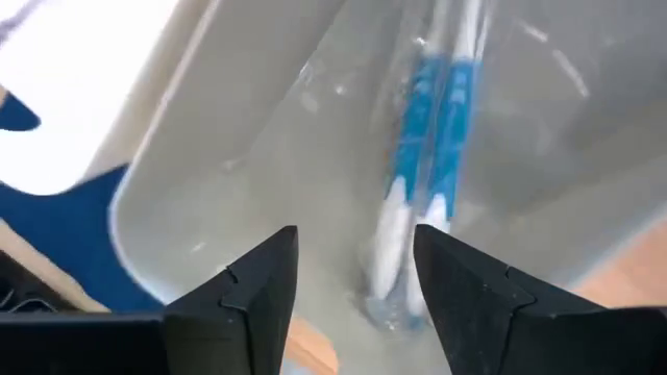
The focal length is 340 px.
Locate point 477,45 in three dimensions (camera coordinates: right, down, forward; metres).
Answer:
(0.057, -0.054, 0.132)

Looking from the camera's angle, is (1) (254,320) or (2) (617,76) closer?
(1) (254,320)

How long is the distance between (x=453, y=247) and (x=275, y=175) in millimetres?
108

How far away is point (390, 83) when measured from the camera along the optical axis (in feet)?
0.493

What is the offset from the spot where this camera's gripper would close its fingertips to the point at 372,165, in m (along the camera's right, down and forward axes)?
(0.009, -0.028, 0.053)

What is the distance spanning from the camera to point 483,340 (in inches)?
2.70

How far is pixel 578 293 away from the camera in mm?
169

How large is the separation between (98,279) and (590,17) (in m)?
0.299

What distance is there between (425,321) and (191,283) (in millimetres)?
103

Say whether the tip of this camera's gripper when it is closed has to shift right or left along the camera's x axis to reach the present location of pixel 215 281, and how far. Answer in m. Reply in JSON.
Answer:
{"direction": "left", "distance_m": 0.034}

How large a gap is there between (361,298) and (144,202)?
0.108 m

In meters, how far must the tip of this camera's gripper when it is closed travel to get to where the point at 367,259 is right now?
0.063

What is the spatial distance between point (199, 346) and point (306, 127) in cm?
12.9

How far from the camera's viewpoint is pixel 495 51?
0.457 feet

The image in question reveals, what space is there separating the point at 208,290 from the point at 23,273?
0.257 metres

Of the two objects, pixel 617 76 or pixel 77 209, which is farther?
pixel 77 209

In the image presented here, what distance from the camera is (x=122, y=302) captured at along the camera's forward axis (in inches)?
8.75

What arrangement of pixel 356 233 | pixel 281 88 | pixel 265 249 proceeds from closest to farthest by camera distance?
pixel 265 249 → pixel 281 88 → pixel 356 233

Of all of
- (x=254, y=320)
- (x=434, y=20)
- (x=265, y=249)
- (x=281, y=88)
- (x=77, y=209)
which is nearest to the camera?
(x=254, y=320)

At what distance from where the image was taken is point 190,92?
0.310ft

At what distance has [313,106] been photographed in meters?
0.160

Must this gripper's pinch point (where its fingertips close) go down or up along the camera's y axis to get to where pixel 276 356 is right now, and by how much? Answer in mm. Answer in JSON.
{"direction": "down", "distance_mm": 23}

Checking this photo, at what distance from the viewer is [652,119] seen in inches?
5.46

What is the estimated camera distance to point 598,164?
14.5 cm

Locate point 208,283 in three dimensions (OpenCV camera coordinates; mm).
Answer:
(-25, 20, 69)

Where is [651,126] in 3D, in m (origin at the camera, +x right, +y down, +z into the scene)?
(0.133, -0.024, 0.139)

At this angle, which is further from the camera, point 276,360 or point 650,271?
point 650,271
